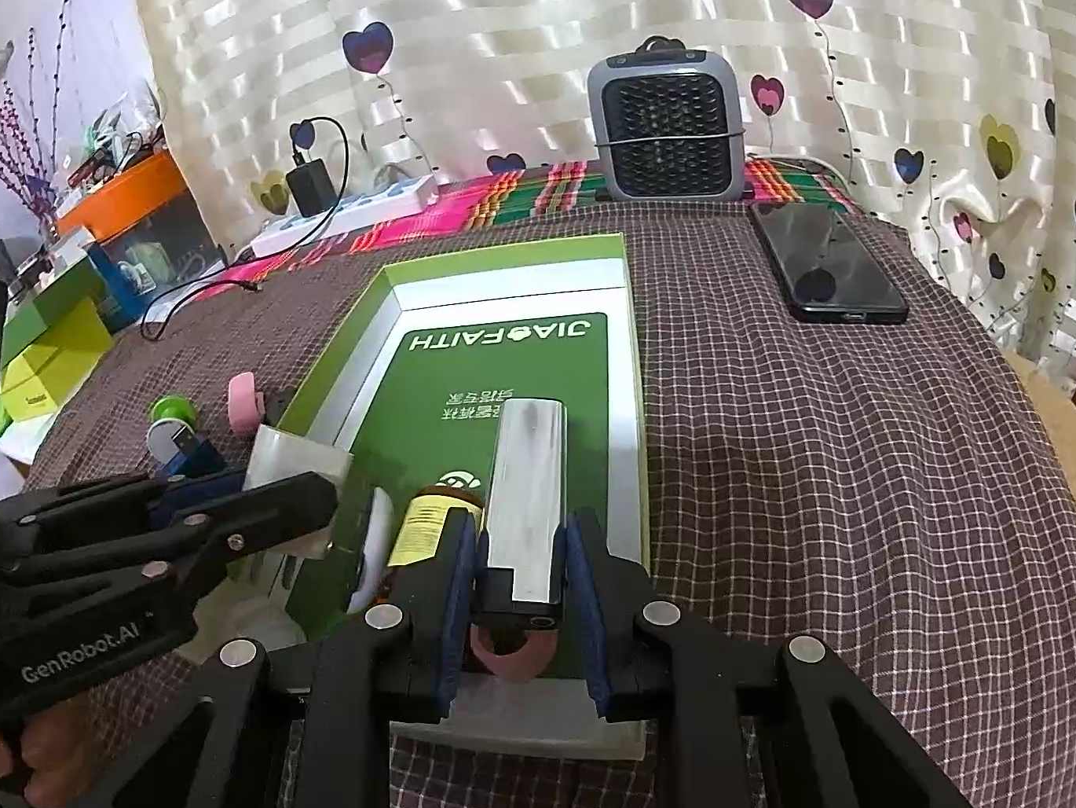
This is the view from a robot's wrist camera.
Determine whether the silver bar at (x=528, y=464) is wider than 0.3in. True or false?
True.

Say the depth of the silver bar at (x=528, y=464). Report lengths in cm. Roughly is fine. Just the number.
14

